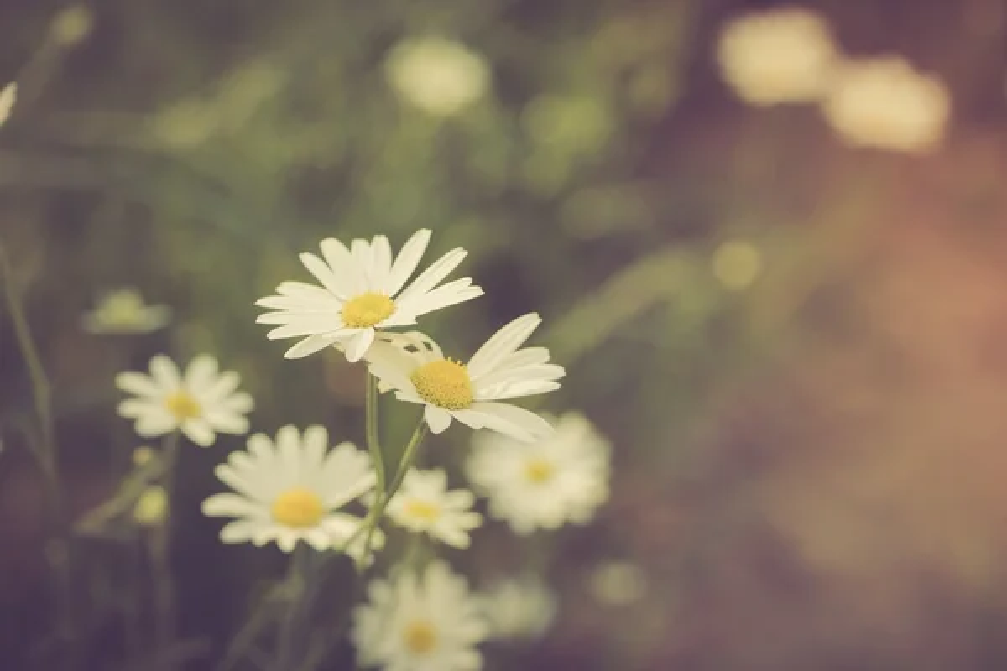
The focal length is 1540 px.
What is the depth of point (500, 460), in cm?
45.0
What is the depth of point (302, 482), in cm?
32.7
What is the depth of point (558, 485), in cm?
44.1
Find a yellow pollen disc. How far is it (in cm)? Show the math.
Pixel: (443, 384)
Edges: (413, 371), (472, 395)
Size in the image = √((472 − 413)² + (395 − 371)²) = 64 px
Real size ≈ 1.2 cm
Distance = focal length × real size / size in the image = 1540 × 1.2 / 64 = 28.9 cm
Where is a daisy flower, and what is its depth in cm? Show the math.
Pixel: (361, 294)
Edges: (259, 322), (467, 252)
Size in the image = √((467 − 259)² + (322 − 252)²) = 219 px
Real size ≈ 4.3 cm
Distance = focal length × real size / size in the image = 1540 × 4.3 / 219 = 30.2 cm
